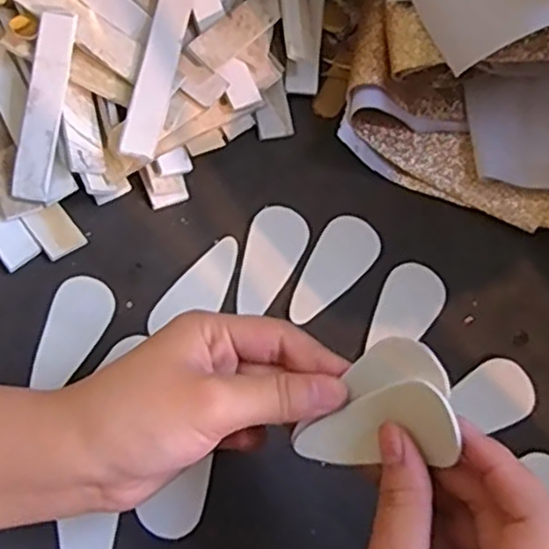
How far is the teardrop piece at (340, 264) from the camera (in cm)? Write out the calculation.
Edge pixels: (368, 223), (289, 318)
Actual span ≈ 6.8 cm
Apparent span = √((368 - 289)² + (318 - 223)²) = 124 px
Focal length ≈ 690 px
Distance = focal length × actual span / apparent span = 690 × 6.8 / 124 = 37.8 cm
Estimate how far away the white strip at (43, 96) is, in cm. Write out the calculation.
Edge pixels: (58, 11), (29, 201)
Actual span ≈ 10.6 cm
Apparent span = √((58 - 29)² + (201 - 11)²) = 192 px
Distance = focal length × actual span / apparent span = 690 × 10.6 / 192 = 38.1 cm
